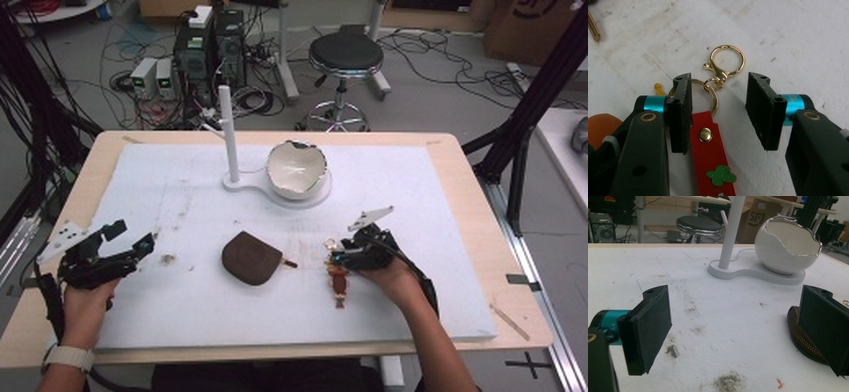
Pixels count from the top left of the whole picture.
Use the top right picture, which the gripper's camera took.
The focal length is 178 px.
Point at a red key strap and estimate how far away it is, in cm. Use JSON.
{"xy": [712, 153], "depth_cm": 9.3}
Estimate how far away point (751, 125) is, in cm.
10.4
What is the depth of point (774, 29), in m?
0.127
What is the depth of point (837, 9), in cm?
13.2
